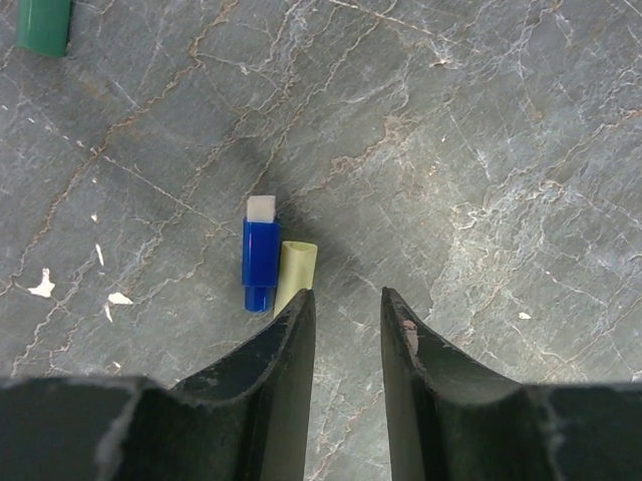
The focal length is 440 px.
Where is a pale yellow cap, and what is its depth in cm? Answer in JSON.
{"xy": [297, 263], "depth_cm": 15.1}
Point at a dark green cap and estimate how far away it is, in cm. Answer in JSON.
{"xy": [49, 24], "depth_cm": 12.5}
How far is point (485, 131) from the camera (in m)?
0.159
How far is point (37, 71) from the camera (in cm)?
13.3
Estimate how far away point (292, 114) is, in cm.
14.8
